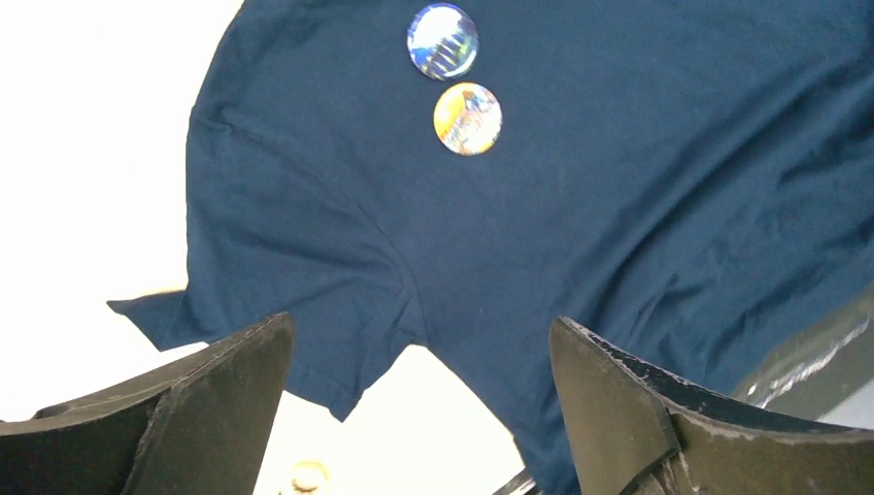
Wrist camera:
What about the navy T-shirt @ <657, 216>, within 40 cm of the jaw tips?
Yes

